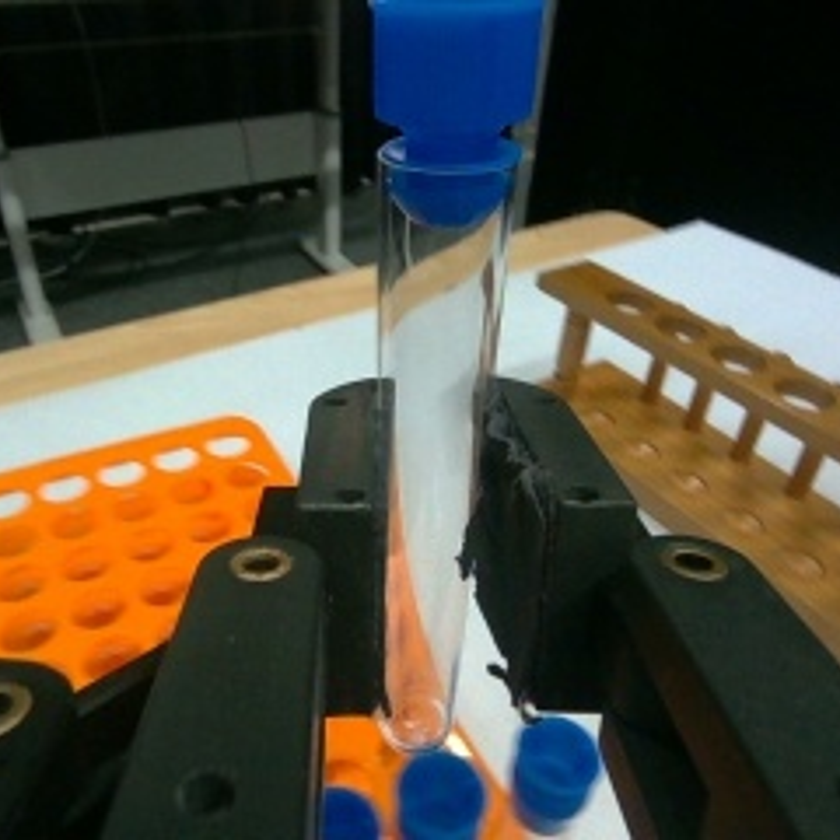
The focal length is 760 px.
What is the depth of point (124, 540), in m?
0.276
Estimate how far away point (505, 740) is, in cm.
26.8
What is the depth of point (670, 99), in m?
1.288
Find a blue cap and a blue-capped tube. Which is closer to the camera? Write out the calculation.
Blue cap: at (558, 761), depth ≈ 14.3 cm
Blue-capped tube: at (456, 43), depth ≈ 5.6 cm
Compare the depths: 5.6 < 14.3
Closer: blue-capped tube
